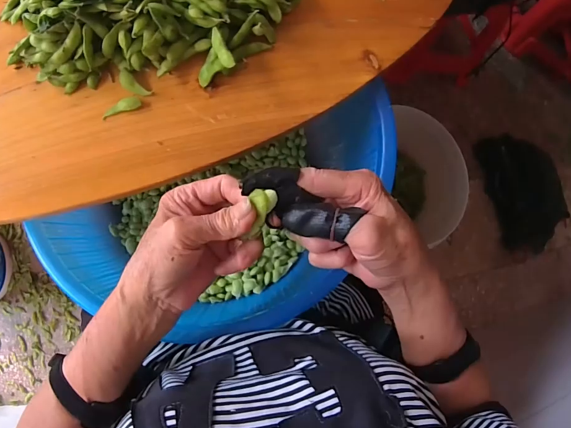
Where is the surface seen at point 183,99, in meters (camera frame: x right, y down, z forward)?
(-0.085, -0.100, 0.309)

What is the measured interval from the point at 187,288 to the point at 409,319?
18.4cm

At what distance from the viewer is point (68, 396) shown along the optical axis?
0.835 feet

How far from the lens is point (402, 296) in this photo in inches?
11.37

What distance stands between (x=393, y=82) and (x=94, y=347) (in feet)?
3.73

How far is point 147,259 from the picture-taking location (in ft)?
0.82

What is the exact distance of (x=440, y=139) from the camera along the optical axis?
2.561 ft

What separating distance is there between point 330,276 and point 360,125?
0.537ft

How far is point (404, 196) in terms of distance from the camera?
97.8 cm

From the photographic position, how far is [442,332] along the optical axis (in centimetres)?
29.4

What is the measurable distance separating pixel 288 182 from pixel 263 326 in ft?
0.46

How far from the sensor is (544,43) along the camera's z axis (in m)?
1.07

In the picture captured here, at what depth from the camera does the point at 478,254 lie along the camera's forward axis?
1.14m

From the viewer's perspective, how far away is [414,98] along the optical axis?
1143 mm

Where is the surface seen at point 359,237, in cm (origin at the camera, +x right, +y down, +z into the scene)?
(4.9, 1.5, 24.9)

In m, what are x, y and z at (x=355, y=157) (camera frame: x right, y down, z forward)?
(0.077, -0.061, 0.406)
